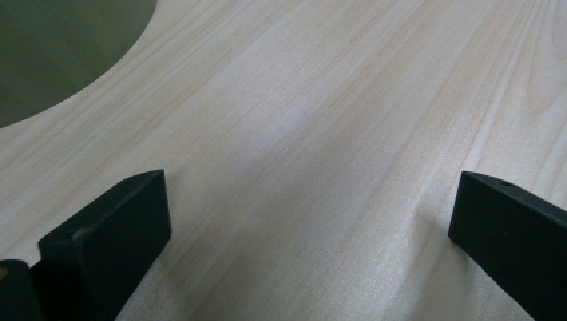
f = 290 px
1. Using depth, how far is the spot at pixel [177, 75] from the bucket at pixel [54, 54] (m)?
0.044m
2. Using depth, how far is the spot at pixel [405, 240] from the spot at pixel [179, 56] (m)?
0.123m
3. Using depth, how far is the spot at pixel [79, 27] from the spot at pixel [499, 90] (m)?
0.177m
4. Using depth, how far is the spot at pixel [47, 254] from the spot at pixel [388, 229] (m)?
0.093m
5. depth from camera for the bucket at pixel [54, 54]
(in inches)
4.3in
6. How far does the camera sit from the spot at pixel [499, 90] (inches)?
5.0in
